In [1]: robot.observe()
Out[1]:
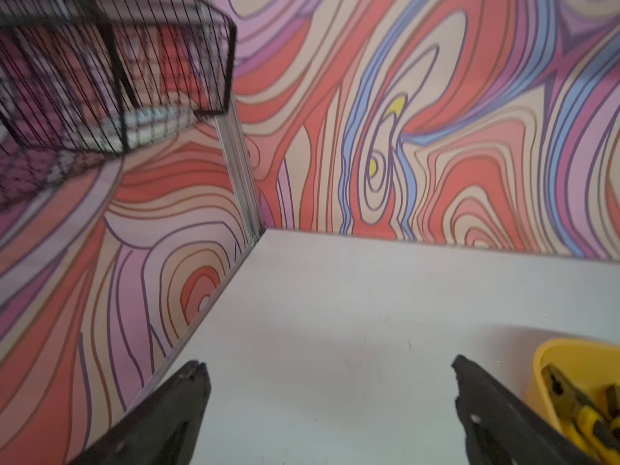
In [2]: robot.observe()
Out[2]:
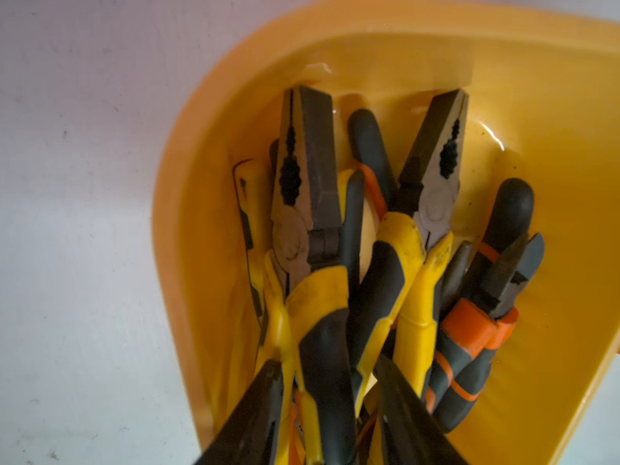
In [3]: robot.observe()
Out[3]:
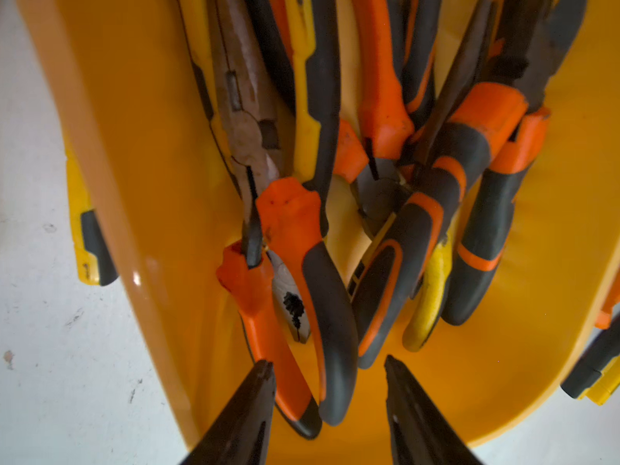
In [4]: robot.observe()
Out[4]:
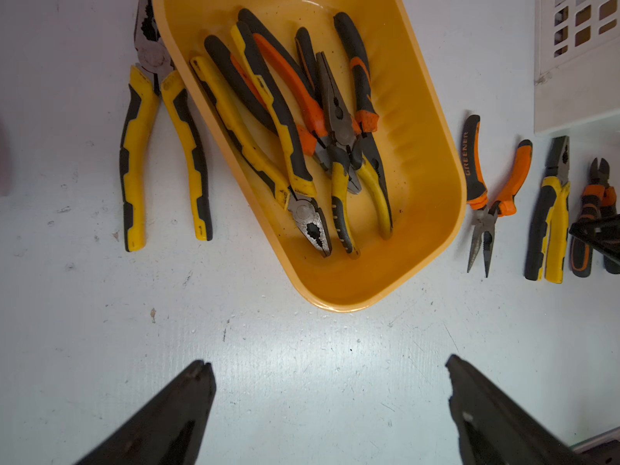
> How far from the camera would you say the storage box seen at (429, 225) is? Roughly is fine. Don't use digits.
Twenty-four centimetres.
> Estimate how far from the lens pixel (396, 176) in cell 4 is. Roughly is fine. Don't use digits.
Twenty-six centimetres.
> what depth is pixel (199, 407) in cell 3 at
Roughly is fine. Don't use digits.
Nine centimetres.
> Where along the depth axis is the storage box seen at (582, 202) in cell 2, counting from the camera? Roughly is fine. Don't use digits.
Ten centimetres.
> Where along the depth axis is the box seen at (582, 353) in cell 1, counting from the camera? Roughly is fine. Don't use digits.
Twenty-five centimetres.
